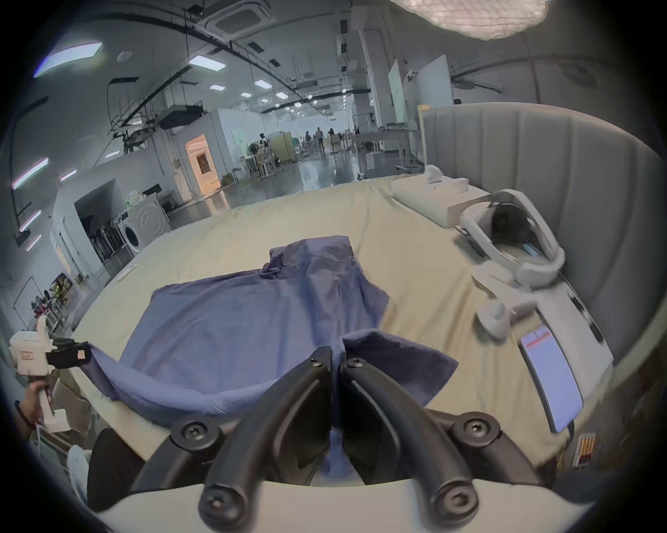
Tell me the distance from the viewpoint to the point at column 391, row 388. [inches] 2.6 inches
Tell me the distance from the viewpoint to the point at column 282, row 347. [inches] 10.8 inches
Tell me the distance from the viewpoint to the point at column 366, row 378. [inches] 2.9 inches
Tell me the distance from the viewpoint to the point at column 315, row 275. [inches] 14.1 inches
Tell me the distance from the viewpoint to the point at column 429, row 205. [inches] 19.1 inches
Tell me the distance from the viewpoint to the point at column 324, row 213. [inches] 26.1 inches
